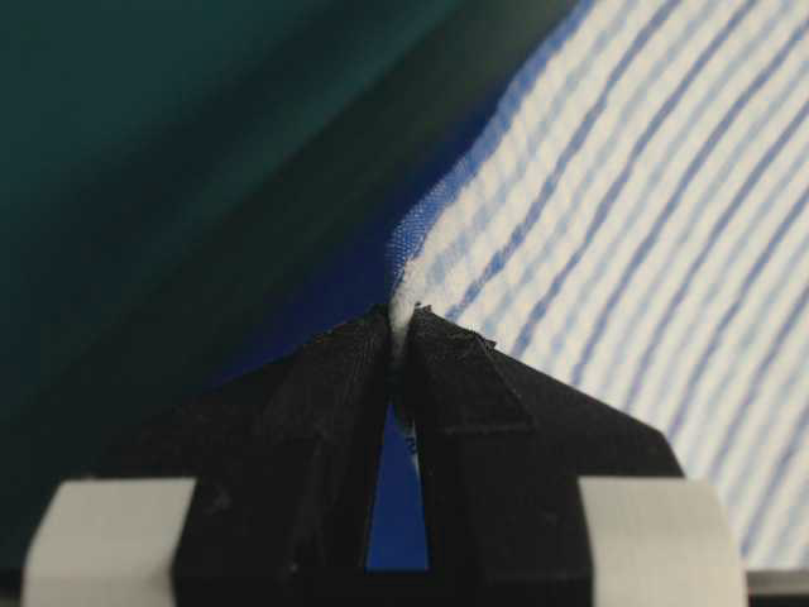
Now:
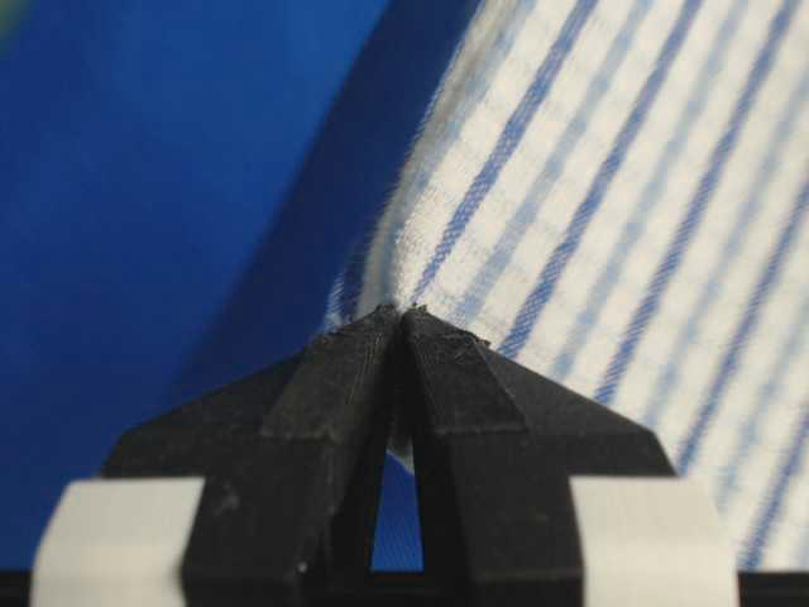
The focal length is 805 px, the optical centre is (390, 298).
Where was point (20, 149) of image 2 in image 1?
hidden
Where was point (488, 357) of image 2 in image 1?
on the gripper
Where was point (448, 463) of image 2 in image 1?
on the gripper
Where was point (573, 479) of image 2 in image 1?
on the gripper
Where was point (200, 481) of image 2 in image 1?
on the gripper
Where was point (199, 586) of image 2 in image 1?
on the gripper
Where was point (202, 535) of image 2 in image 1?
on the gripper
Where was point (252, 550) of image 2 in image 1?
on the gripper
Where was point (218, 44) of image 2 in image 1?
hidden
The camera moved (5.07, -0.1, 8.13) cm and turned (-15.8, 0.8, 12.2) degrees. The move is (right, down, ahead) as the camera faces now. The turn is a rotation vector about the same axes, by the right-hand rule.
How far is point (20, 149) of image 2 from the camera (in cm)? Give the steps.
In image 1: hidden, so can't triangulate
Depth by eye ≈ 22.3 cm
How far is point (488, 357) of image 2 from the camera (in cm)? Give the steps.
In image 1: it moves with the camera, so can't triangulate
Depth by eye ≈ 12.4 cm
